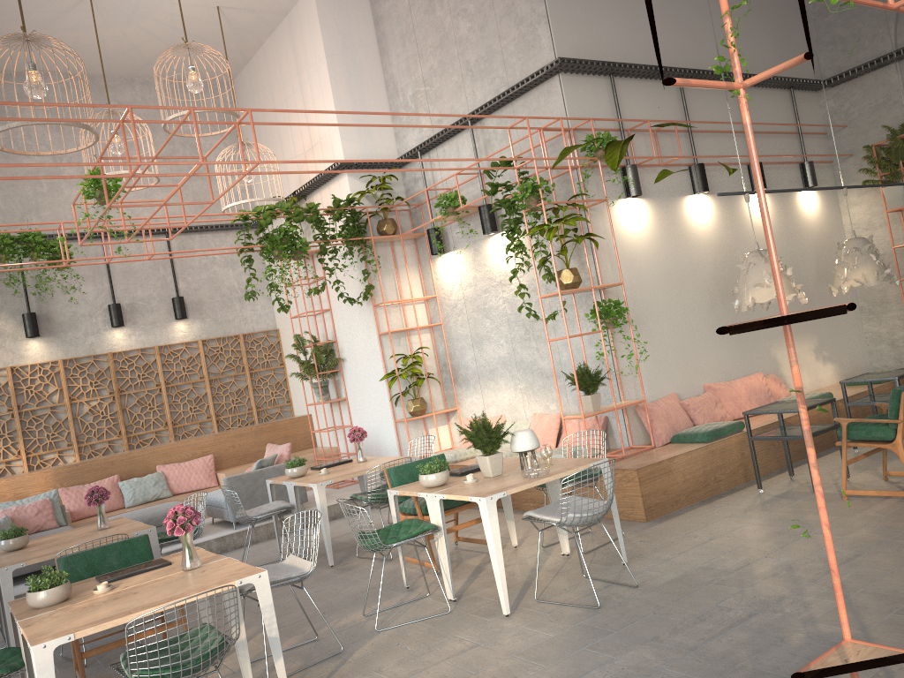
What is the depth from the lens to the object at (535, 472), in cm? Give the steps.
Opposite edges: (522, 474), (549, 471)
Real size across the view ≈ 20.1 cm
Size in the image = √((549 − 522)² + (474 − 471)²) = 27 px
Focal length ≈ 780 px
Depth = focal length × real size ÷ size in the image = 780 × 20.1 ÷ 27 = 580.7 cm
